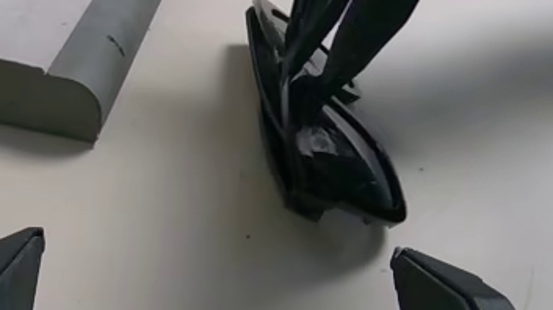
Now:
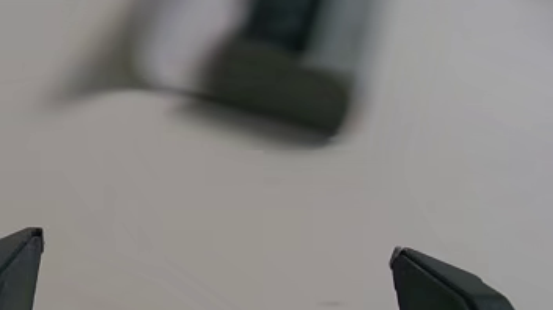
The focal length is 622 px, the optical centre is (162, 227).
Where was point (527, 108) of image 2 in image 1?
hidden
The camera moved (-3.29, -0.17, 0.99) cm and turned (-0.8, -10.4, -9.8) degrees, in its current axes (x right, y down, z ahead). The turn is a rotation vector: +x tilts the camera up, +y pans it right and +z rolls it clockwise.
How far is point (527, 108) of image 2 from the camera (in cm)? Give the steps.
Same point in image 1: hidden, so can't triangulate
Depth ~ 26.5 cm
